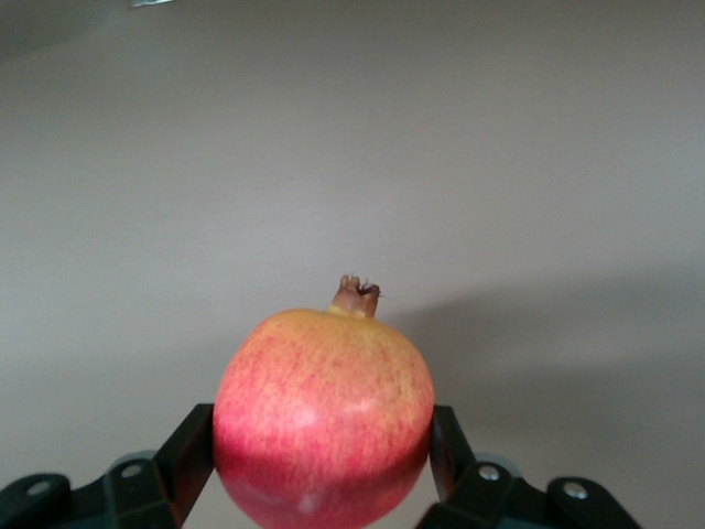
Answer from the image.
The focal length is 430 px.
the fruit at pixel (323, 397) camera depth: 12.0cm
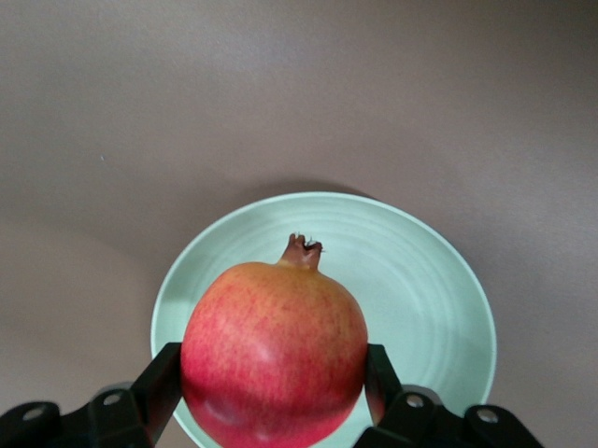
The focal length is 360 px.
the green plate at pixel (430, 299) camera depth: 23.8cm
